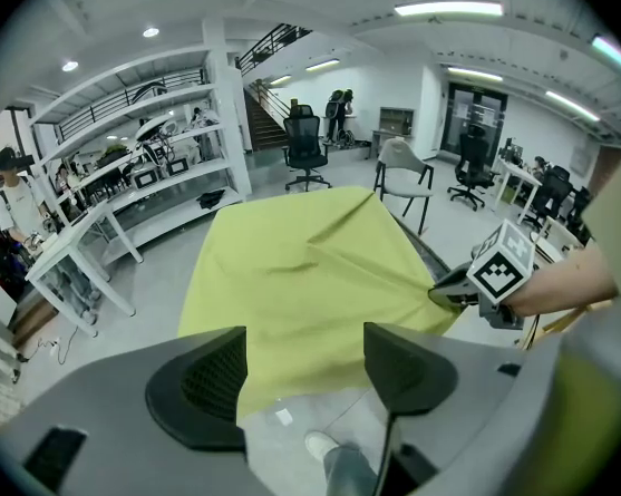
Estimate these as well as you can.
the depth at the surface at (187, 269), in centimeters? 129.3 centimeters
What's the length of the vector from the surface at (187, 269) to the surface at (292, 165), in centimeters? 169.5 centimeters
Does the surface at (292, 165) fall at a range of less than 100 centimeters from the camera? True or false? false
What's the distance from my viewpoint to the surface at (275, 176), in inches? 106.6 inches
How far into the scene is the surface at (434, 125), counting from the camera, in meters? 3.481 meters
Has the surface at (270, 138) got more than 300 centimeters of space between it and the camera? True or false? true
